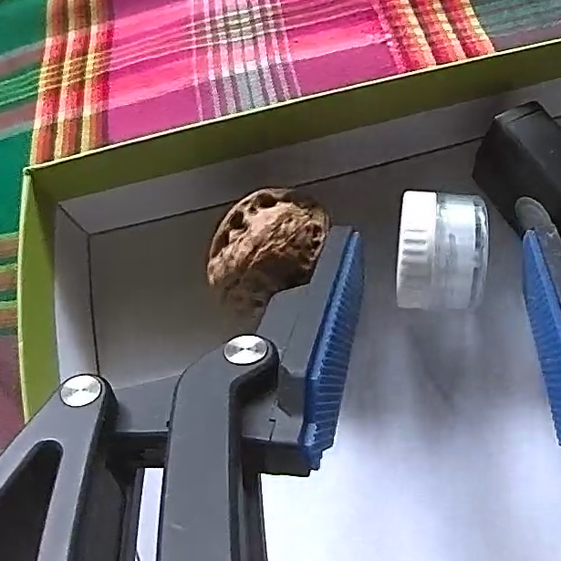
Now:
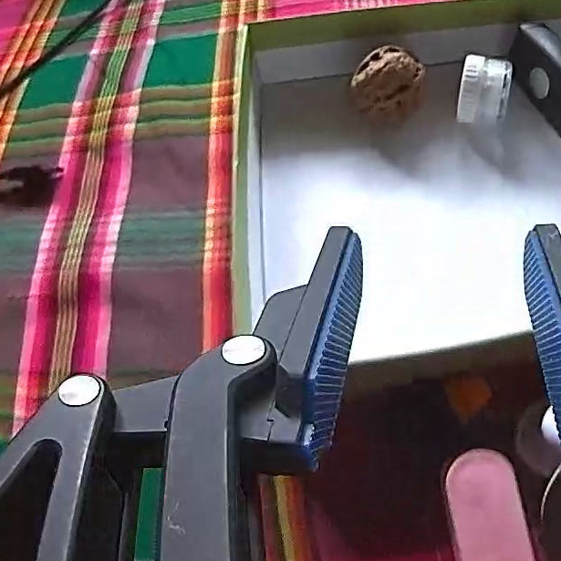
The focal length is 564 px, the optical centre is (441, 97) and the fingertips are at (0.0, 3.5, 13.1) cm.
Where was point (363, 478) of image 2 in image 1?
out of view
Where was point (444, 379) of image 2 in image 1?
out of view
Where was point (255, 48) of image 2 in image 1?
[62, 199]
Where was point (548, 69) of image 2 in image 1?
[546, 198]
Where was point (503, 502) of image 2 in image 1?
out of view
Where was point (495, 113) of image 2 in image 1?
[466, 291]
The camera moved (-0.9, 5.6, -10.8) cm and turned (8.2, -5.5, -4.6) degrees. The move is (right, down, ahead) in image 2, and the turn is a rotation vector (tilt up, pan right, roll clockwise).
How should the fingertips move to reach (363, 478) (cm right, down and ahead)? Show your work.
Match in image 1: out of view, so can't triangulate
Depth ≈ 13.4 cm
Right of the camera ≈ -2.3 cm
Down from the camera ≈ 11.0 cm
From the fingertips = (right, down, depth) - fingertips = (-2.3, 11.0, 13.4) - (0.0, 3.5, 13.1) = (-2.3, 7.5, 0.3) cm
Between the fingers? no
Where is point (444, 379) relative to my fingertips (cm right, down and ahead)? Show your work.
Match in image 1: out of view, so can't triangulate
Depth ≈ 14.5 cm
Right of the camera ≈ 0.1 cm
Down from the camera ≈ 7.9 cm
From the fingertips = (right, down, depth) - fingertips = (0.1, 7.9, 14.5) - (0.0, 3.5, 13.1) = (0.1, 4.4, 1.4) cm
Between the fingers? no
